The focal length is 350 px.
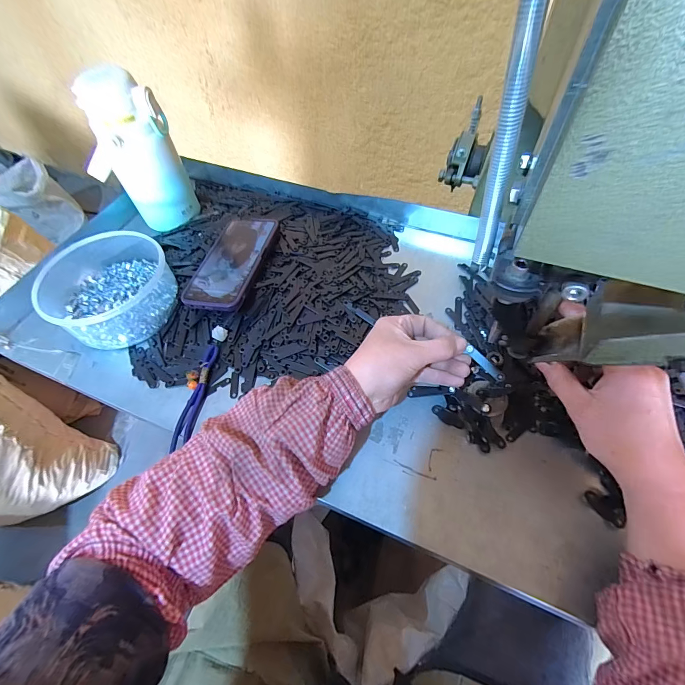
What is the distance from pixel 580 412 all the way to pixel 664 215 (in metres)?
0.193

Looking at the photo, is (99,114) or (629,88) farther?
(99,114)

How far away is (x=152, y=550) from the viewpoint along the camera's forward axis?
0.251 meters

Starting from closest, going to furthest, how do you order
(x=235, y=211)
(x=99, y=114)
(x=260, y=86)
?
(x=99, y=114), (x=235, y=211), (x=260, y=86)

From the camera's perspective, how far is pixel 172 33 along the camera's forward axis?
121.2 cm

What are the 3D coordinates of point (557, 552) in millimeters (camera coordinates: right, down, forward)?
(182, 178, 296)

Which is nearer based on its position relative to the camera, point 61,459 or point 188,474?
point 188,474

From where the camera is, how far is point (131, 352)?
43.4 centimetres

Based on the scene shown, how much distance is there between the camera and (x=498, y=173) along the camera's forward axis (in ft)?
0.595

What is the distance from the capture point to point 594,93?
4.45 inches

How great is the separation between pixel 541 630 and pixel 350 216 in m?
0.587

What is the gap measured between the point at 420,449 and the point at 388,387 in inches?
3.32

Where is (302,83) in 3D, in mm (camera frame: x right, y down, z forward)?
(-131, -858, 1158)

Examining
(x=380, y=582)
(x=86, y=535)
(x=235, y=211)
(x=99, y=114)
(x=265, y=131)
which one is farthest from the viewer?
(x=265, y=131)

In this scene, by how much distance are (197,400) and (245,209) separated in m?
0.322

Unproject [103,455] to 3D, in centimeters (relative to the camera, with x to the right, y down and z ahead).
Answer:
(-81.0, 38.4, 118.6)

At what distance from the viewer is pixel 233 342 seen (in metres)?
0.422

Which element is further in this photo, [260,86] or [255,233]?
[260,86]

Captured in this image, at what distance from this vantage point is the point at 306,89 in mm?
1173

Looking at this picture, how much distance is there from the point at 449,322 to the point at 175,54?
4.986ft

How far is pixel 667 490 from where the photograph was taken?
0.235 meters

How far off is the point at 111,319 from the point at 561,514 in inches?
20.51

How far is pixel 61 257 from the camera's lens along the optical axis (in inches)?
17.98
